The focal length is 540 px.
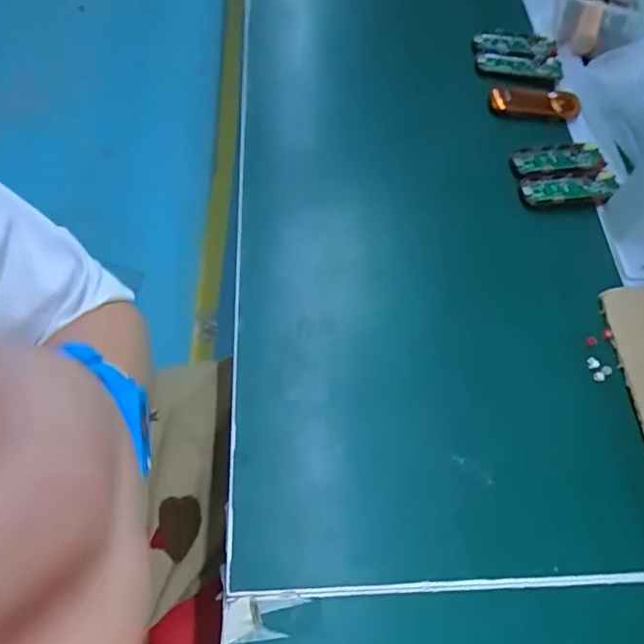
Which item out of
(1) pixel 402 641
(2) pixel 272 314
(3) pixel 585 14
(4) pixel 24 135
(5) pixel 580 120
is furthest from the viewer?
(4) pixel 24 135

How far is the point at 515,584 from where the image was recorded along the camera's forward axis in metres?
0.313

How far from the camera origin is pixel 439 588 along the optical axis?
1.014 feet

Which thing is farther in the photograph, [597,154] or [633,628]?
[597,154]

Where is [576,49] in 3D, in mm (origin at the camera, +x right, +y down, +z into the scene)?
(255, -273, 541)

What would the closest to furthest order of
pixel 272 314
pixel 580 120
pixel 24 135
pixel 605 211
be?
1. pixel 272 314
2. pixel 605 211
3. pixel 580 120
4. pixel 24 135

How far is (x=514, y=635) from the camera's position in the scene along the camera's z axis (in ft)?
1.003

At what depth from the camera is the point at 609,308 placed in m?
0.401

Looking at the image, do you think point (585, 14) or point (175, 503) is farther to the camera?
point (585, 14)

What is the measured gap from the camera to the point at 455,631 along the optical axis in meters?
0.304

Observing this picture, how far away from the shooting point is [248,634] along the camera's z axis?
0.942ft

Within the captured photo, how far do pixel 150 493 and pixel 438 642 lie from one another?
0.813 ft

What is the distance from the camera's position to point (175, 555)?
0.440 m

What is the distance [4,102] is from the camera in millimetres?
968

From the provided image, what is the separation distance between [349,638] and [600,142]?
17.38 inches

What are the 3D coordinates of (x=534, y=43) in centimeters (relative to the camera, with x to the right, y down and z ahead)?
(21.0, -27.5, 53.3)

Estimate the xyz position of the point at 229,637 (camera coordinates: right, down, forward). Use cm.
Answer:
(-4.8, 16.6, 28.5)

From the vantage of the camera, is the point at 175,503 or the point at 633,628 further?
the point at 175,503

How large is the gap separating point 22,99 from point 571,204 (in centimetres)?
91.7

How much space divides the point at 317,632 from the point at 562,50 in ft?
1.776

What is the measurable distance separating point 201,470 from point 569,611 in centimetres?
28.1

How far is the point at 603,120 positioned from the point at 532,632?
1.357 ft

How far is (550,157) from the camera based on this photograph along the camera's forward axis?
1.506 ft
